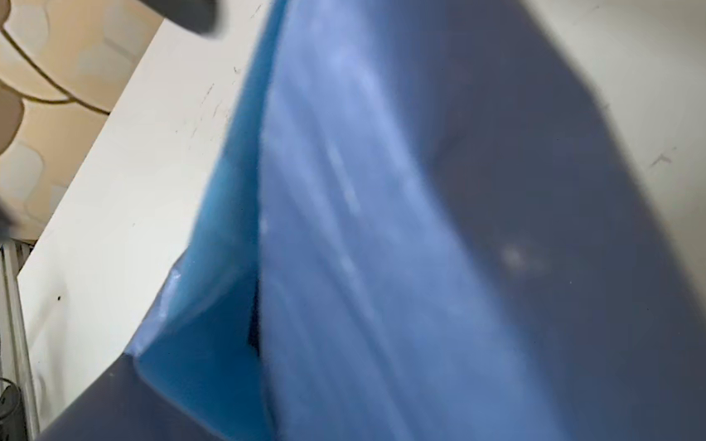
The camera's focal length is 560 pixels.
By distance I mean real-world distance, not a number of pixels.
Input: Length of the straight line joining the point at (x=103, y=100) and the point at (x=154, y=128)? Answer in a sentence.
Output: Taking depth into account, the point at (x=103, y=100) and the point at (x=154, y=128) are 20.2 cm apart.
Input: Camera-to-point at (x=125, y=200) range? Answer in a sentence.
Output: The depth of the point at (x=125, y=200) is 44.7 cm.
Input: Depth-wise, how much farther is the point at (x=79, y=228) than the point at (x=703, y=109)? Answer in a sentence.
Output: From the viewpoint, the point at (x=79, y=228) is farther than the point at (x=703, y=109) by approximately 26.9 cm.
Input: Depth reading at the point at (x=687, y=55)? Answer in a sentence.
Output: The distance between the camera and the point at (x=687, y=55) comes out to 22.7 cm.
